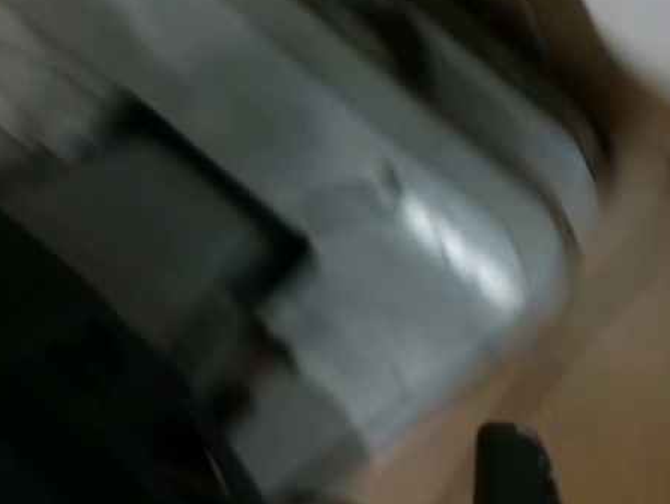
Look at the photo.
Prompt: Tell me which of the spot at pixel (517, 450) and the spot at pixel (607, 142) sits nearer to the lens.
Response: spot at pixel (517, 450)

Prompt: Guess how far the spot at pixel (601, 388) is from the lens. Report lengths in millimetres. Roughly is fine. Digits only.
Response: 384

Prompt: Need depth of the spot at pixel (496, 30) from the camera. Report lengths in millimetres. Roughly is fine. Digits only.
Response: 333

Prompt: Quick one: depth of the spot at pixel (497, 18) in millimetres? Roughly is fine. Digits only.
Response: 331

Prompt: please estimate depth for the spot at pixel (571, 3)
Report lengths in millimetres. Roughly is fine. Digits only.
Response: 319

Prompt: What's the depth of the spot at pixel (636, 35) in this frame in millimetres? Roughly is fine. Digits only.
Response: 309

